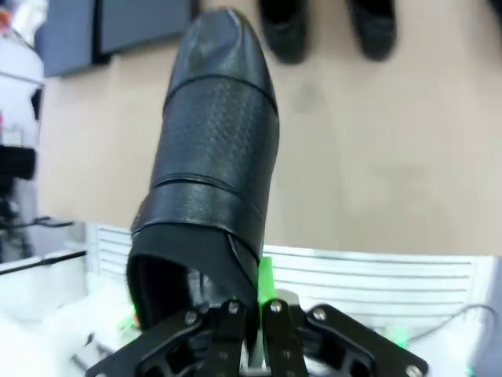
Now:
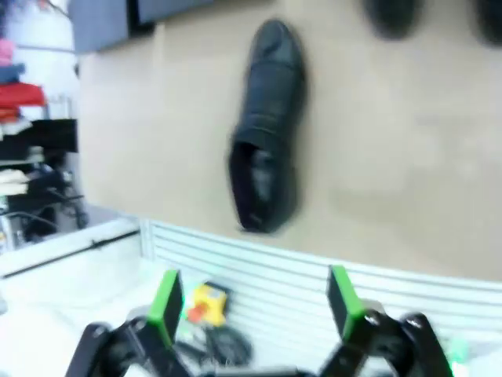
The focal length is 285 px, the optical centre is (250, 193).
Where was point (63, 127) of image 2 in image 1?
[16, 155]
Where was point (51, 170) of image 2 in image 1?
[0, 199]
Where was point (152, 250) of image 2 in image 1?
[98, 264]
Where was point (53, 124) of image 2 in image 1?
[7, 150]
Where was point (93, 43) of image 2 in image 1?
[61, 68]
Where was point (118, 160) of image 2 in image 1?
[72, 173]
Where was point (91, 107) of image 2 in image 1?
[51, 126]
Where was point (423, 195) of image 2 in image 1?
[320, 184]
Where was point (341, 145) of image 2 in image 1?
hidden
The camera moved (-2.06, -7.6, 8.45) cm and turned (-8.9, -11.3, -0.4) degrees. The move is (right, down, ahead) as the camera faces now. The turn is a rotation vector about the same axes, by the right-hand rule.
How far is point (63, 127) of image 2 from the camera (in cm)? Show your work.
Match in image 1: (16, 155)
Lens distortion: too large to triangulate
Depth by eye ~ 151.5 cm
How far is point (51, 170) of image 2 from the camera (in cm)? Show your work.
Match in image 1: (0, 199)
Lens distortion: too large to triangulate
Depth by eye ~ 236.2 cm
